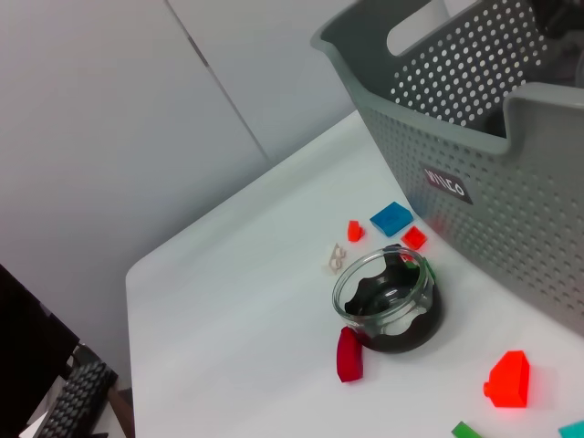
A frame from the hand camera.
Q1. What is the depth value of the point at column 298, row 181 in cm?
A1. 73.6 cm

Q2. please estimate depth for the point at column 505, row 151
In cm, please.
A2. 26.0 cm

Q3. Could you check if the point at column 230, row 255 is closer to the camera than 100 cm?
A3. yes

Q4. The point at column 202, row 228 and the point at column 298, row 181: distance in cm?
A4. 15.8 cm

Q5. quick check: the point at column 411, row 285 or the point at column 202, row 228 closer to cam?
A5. the point at column 411, row 285

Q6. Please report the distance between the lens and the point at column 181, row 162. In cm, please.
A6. 81.1 cm

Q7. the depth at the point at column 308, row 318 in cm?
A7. 50.2 cm

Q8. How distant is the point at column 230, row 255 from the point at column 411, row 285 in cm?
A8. 29.5 cm

